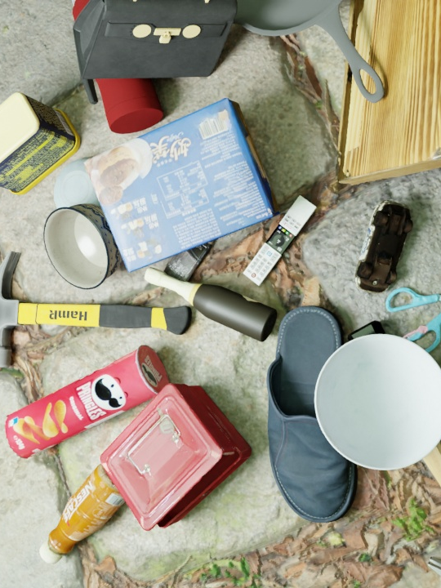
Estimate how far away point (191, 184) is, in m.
0.917
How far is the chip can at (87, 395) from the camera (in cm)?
102.2
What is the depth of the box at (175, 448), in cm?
96.4
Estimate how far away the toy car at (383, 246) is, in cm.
90.1
